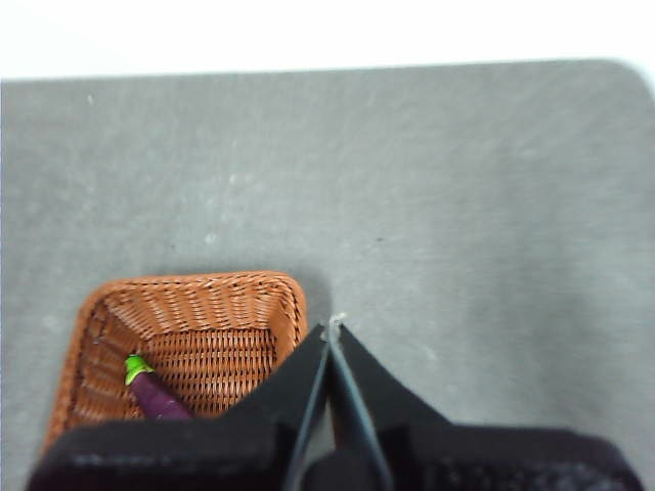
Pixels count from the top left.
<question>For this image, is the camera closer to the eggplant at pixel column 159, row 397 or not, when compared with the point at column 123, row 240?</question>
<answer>Yes.</answer>
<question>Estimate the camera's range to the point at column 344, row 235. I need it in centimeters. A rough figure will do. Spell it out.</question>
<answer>Fifty-one centimetres.</answer>
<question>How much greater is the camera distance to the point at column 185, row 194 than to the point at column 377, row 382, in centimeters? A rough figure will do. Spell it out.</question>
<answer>Forty-five centimetres.</answer>
